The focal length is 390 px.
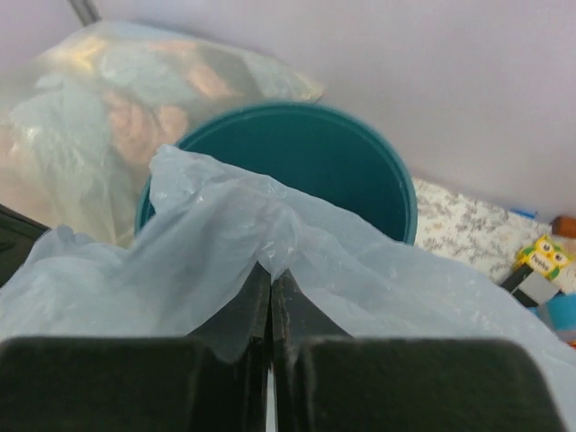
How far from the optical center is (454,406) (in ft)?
0.097

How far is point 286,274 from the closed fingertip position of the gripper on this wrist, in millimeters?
24

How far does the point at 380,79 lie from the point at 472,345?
560 millimetres

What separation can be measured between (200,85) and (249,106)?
5.67 inches

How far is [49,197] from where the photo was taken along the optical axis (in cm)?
41.2

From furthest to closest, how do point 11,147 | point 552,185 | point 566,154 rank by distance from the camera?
point 552,185
point 566,154
point 11,147

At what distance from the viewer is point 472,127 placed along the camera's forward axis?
537mm

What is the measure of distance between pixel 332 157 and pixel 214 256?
0.280m

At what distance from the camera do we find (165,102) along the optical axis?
0.476 m

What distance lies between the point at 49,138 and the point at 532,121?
56.4 cm

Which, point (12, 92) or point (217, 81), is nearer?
point (12, 92)

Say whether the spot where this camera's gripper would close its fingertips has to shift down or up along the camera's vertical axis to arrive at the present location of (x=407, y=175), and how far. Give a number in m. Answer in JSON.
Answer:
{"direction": "up", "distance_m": 0.055}

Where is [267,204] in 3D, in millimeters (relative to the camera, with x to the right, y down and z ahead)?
(-9, -5, 171)

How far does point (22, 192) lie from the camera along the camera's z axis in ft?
1.329

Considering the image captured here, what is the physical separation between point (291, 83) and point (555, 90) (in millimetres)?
331

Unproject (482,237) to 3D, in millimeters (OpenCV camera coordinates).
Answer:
(295, 32, 598)

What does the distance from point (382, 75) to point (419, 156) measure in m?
0.157

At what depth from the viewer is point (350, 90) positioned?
1.920 ft

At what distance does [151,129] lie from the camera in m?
0.460

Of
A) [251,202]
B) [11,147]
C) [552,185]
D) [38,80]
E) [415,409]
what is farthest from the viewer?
[552,185]

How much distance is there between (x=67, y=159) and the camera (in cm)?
41.2

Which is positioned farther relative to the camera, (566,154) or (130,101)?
(566,154)

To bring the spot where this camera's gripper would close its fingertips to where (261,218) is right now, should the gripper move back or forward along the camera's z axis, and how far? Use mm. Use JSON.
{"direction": "forward", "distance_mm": 21}

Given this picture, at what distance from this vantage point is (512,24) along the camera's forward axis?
40.9 centimetres

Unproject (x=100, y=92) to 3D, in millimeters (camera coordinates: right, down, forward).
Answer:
(-219, -144, 444)

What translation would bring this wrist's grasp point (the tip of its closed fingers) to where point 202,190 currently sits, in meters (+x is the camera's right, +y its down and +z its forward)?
(-0.033, -0.032, 0.028)

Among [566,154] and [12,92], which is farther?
[566,154]
